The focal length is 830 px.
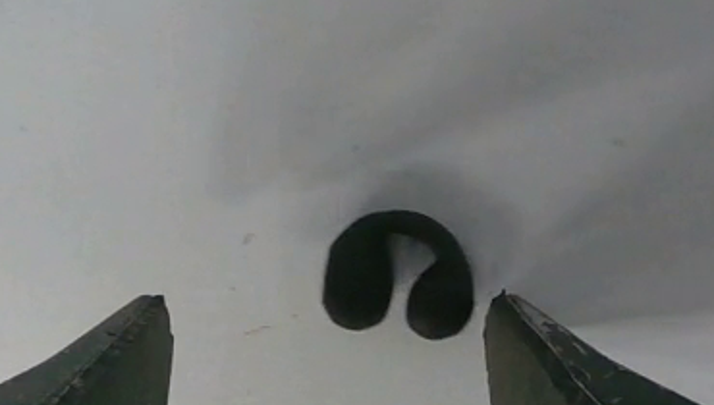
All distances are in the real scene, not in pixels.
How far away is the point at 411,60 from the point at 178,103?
4.8cm

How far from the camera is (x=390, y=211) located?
15.3 centimetres

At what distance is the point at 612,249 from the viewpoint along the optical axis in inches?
5.62

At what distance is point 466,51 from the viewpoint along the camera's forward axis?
5.56 inches

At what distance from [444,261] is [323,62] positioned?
42 mm

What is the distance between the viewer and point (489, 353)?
14.5 centimetres

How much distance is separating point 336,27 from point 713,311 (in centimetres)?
8.0

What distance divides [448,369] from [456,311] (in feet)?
0.053

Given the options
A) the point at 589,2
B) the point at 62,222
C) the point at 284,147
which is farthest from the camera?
the point at 62,222

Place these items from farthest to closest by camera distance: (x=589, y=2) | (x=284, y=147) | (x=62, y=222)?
(x=62, y=222) → (x=284, y=147) → (x=589, y=2)

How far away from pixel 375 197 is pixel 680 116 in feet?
0.176

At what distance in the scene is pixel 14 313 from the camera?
19.0cm

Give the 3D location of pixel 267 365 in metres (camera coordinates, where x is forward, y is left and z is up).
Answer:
(0.172, 0.019, -0.034)

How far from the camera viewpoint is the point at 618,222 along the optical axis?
14.1 centimetres

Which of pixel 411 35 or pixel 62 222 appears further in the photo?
pixel 62 222

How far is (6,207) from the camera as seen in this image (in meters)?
0.182

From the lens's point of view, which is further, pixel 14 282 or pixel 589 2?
pixel 14 282

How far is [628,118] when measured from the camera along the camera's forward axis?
136 mm

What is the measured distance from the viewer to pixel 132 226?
0.173 metres

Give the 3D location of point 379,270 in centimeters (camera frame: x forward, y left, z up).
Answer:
(14.9, -0.4, -1.2)

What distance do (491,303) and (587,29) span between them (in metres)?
0.051

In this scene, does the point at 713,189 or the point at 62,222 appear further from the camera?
the point at 62,222

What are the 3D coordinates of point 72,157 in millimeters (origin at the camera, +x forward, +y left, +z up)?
(173, 60, 10)
